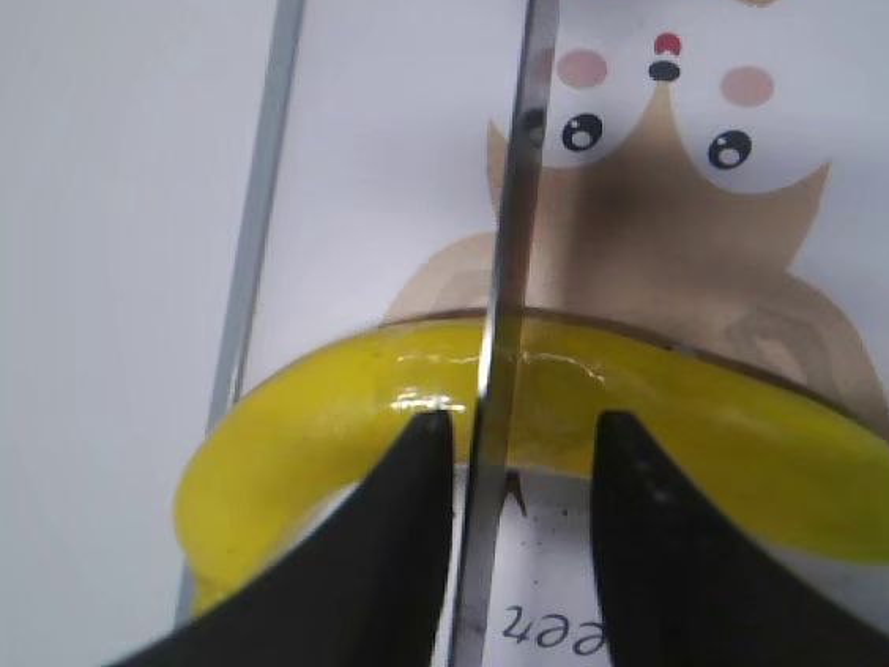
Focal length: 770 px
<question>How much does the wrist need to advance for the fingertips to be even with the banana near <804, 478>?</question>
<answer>approximately 0.034 m</answer>
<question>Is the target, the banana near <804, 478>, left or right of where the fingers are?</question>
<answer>right</answer>
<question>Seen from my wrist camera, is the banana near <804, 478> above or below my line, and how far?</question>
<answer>0.024 m down</answer>
